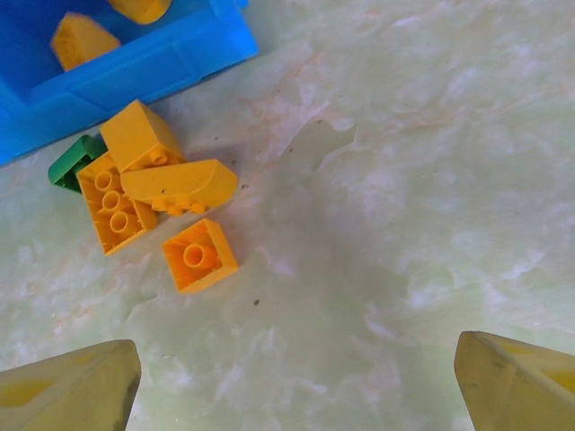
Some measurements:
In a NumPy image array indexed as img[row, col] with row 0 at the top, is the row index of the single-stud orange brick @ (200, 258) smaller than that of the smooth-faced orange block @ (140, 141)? no
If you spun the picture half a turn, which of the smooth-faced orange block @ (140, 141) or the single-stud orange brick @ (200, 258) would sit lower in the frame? the smooth-faced orange block
